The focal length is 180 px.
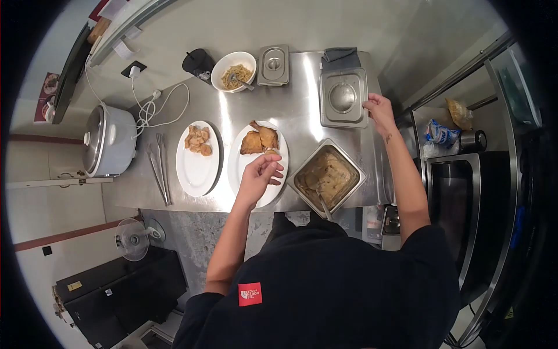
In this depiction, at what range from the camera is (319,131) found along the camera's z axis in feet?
9.74

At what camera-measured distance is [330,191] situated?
0.55 meters

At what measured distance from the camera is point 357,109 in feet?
1.40

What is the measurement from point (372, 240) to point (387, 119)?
93.2 cm

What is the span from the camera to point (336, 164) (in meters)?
0.55

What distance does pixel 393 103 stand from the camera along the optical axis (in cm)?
102.4

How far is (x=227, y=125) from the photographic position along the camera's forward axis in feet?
13.17

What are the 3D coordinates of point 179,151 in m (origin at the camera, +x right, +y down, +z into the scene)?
(-0.409, -0.107, 0.645)

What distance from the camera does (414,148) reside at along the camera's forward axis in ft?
1.91

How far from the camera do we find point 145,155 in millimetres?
688

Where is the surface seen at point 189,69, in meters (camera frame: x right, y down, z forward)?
(-0.313, -0.382, 0.484)

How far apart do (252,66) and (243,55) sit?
0.06 m

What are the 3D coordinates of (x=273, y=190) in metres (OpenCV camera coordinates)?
(-0.018, 0.038, 0.574)

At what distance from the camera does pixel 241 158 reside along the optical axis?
0.60 metres

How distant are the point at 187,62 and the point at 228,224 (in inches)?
22.40
